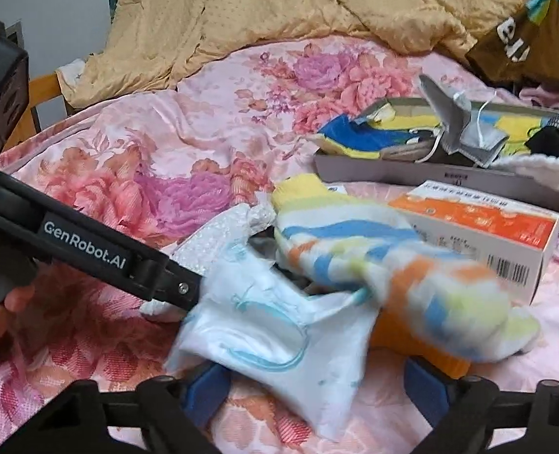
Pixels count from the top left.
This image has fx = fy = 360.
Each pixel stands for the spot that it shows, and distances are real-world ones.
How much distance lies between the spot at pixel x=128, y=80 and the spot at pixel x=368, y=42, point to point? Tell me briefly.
Best guess: 52 centimetres.

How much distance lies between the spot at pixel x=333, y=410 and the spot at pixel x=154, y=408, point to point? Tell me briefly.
Best guess: 9 centimetres.

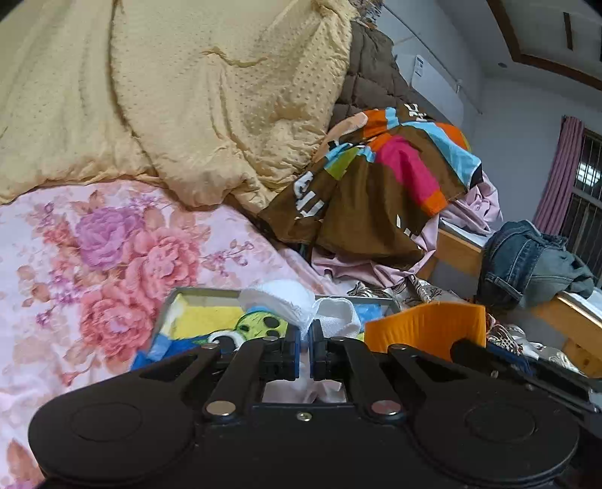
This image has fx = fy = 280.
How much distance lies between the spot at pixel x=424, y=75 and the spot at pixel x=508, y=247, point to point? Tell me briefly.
Best guess: 139 centimetres.

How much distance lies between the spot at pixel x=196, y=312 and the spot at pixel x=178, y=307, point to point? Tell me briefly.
Best guess: 3 centimetres.

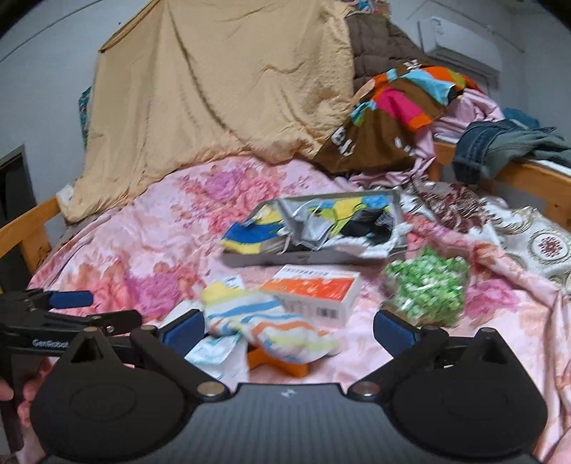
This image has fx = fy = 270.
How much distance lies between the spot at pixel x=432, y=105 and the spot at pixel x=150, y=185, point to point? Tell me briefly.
Best guess: 91 centimetres.

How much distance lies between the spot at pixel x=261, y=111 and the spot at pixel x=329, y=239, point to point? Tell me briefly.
Best guess: 73 centimetres.

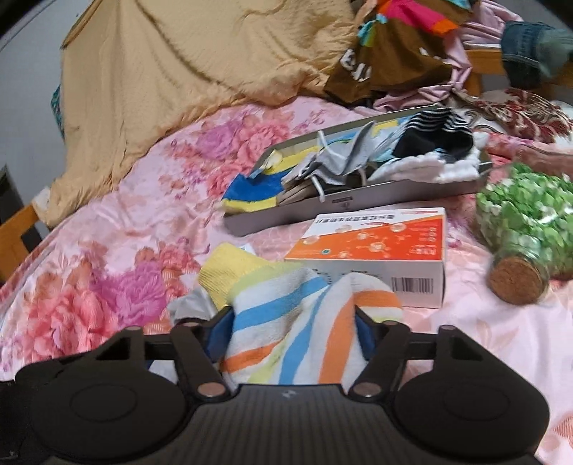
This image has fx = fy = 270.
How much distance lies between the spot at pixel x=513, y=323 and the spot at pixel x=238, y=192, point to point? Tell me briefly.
Best guess: 39 centimetres.

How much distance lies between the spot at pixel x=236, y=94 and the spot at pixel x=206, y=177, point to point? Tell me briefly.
Best guess: 29 centimetres.

